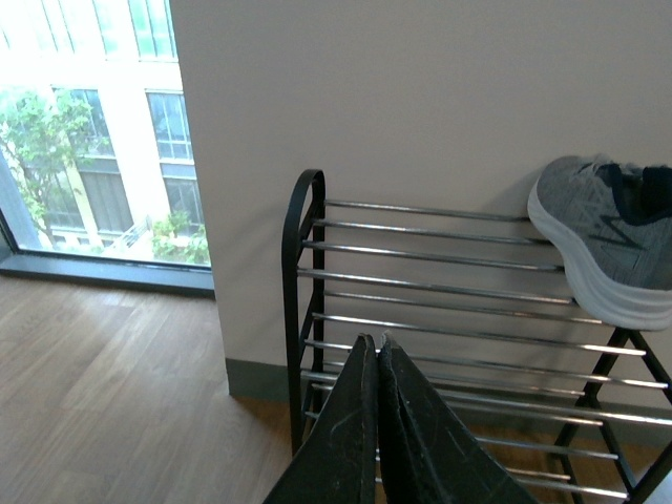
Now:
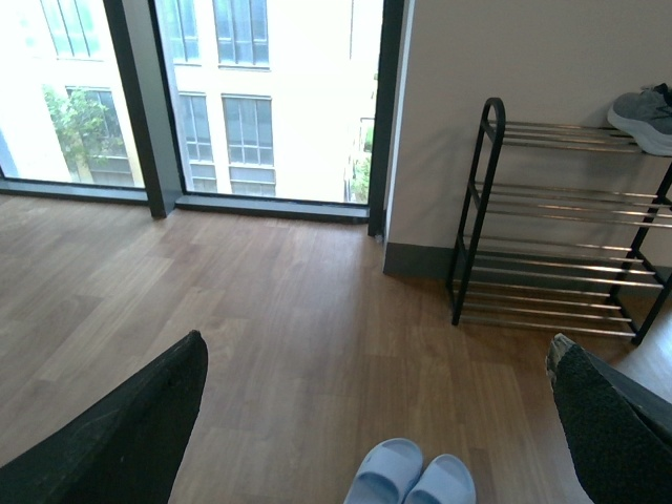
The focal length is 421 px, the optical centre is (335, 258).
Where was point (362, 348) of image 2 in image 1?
hidden
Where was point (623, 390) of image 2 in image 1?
on the gripper
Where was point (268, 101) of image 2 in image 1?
hidden
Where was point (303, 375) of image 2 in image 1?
hidden
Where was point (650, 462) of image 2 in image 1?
on the gripper
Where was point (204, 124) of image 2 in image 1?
hidden
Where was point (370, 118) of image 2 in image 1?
hidden
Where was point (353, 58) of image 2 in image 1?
hidden
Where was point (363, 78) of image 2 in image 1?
hidden
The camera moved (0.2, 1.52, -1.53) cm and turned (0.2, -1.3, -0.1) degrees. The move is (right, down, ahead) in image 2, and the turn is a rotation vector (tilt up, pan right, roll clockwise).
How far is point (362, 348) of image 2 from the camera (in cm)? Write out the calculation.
In image 1: hidden, so can't triangulate
Depth by eye ≈ 95.9 cm
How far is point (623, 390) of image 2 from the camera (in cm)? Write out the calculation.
In image 1: it moves with the camera, so can't triangulate
Depth by eye ≈ 7.9 cm
